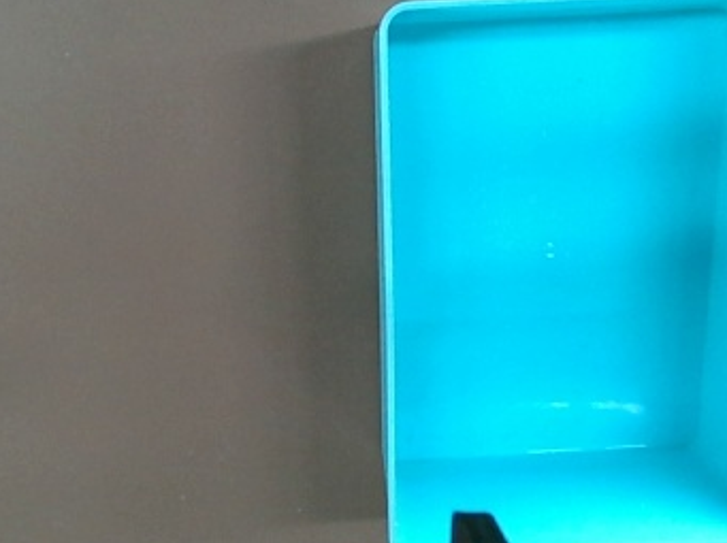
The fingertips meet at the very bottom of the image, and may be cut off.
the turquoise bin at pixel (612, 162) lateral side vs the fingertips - right
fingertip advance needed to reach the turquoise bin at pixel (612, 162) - 37.1 cm
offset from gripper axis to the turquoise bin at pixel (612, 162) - 23.4 cm right, 6.0 cm up
